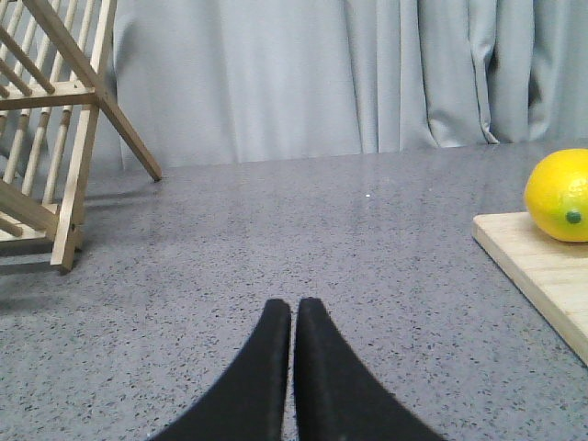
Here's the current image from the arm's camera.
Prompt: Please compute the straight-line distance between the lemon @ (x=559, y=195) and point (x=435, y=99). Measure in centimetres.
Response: 41.6

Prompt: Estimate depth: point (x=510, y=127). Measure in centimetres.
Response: 69.0

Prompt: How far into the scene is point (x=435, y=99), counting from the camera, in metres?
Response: 0.687

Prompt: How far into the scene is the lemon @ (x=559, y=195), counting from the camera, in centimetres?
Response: 30.0

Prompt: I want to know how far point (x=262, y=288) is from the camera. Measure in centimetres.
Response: 34.0

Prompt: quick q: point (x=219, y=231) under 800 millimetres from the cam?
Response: yes

